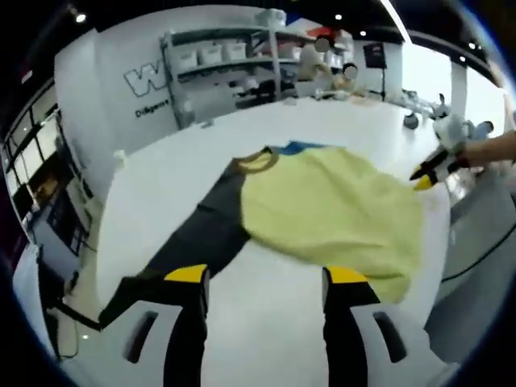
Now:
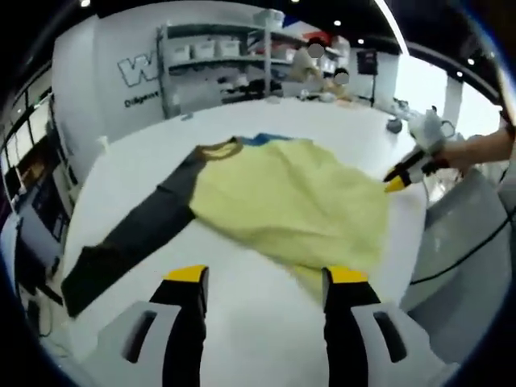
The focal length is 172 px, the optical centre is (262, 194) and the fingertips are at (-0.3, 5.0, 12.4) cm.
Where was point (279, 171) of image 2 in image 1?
[320, 181]
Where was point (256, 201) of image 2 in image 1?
[307, 215]
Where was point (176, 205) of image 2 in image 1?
[223, 224]
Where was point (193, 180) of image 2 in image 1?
[238, 196]
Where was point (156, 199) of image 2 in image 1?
[199, 219]
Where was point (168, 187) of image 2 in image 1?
[210, 205]
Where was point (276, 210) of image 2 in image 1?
[327, 223]
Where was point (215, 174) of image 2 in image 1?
[257, 188]
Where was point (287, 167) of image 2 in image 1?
[327, 177]
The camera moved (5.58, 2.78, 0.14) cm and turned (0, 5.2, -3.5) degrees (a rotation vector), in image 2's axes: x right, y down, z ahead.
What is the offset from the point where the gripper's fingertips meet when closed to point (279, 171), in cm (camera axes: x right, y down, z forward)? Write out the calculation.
Same point in image 1: (320, 181)
Lens distortion: too large to triangulate
Depth ≈ 34.9 cm
Right of the camera = (x - centre x) * depth / focal length = (279 - 262) * 34.9 / 172 = 3.4 cm
Down from the camera = (y - centre y) * depth / focal length = (171 - 194) * 34.9 / 172 = -4.7 cm
Offset = (right, down, depth) - fingertips = (3.4, -4.7, 34.9) - (-0.3, 5.0, 12.4) = (3.7, -9.7, 22.5) cm
Between the fingers? no
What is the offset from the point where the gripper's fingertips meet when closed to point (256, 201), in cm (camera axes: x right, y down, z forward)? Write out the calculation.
Same point in image 1: (307, 215)
Lens distortion: small
With the camera's turn undone = (307, 215) rotated by (0, -5.2, 3.5) degrees = (289, 217)
Disparity in x = 289 - 256 = 33 px
Pixels from centre = 289 - 262 = 27 px
Depth = (focal length * move right - pixels from centre * move ahead) / disparity = (172 * 5.58 - 27 * 0.14) / 33 = (959.76 - 3.78) / 33 = 955.98 / 33 = 29.0 cm
Right of the camera = (x - centre x) * depth / focal length = (256 - 262) * 29.0 / 172 = -1.0 cm
Down from the camera = (y - centre y) * depth / focal length = (201 - 194) * 29.0 / 172 = 1.2 cm
Offset = (right, down, depth) - fingertips = (-1.0, 1.2, 29.0) - (-0.3, 5.0, 12.4) = (-0.7, -3.8, 16.6) cm
Between the fingers? no
